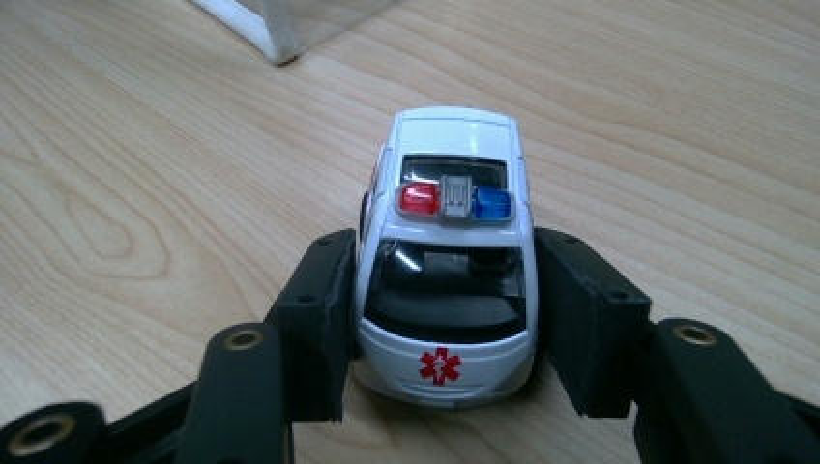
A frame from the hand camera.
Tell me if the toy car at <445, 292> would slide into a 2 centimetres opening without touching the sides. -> Nope.
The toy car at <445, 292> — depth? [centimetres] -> 7.9 centimetres.
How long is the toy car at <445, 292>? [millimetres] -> 62 millimetres.
